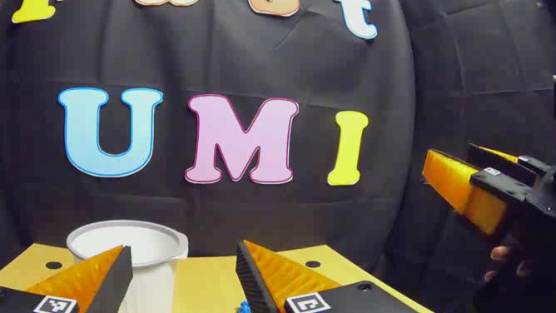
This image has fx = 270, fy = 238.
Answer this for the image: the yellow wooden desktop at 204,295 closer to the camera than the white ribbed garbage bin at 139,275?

no

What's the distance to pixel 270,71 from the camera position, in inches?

32.3 inches

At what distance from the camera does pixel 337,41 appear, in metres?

0.925 metres

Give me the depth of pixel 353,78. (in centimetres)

95.2 centimetres

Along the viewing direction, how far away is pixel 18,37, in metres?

0.470 metres

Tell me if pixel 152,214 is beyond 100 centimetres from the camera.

no

